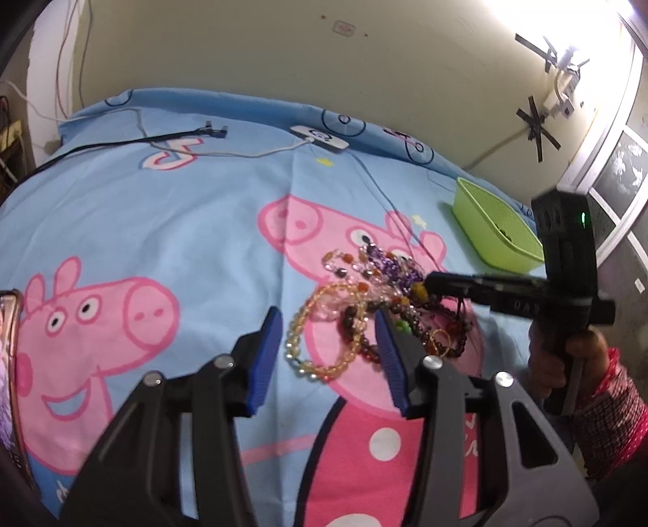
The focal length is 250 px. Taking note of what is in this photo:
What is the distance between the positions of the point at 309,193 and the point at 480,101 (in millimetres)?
434

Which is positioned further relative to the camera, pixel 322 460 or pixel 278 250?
pixel 278 250

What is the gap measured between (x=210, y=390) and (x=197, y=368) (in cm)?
7.3

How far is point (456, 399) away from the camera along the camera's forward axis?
5.5 cm

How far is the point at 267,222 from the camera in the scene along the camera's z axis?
21.7cm

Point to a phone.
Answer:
(10, 365)

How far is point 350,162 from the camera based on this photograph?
14.46 inches

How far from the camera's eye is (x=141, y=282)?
0.137 meters

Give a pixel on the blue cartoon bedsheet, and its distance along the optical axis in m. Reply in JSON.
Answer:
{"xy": [162, 227], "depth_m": 0.173}

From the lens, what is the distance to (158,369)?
107 millimetres

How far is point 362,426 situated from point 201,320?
119 millimetres

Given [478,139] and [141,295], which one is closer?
[141,295]

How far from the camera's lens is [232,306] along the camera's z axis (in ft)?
0.503

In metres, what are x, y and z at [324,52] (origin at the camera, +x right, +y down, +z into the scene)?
(-0.005, -0.341, 0.311)

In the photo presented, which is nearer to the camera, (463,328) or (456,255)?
(463,328)

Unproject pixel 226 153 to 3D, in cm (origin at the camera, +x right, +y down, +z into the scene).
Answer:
(-12.8, -13.2, 27.8)

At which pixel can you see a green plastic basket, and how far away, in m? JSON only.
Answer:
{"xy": [492, 227], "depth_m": 0.268}

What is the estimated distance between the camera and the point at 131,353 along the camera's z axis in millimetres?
105

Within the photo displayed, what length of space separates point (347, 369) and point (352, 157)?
0.336 m

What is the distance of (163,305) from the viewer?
0.440 feet
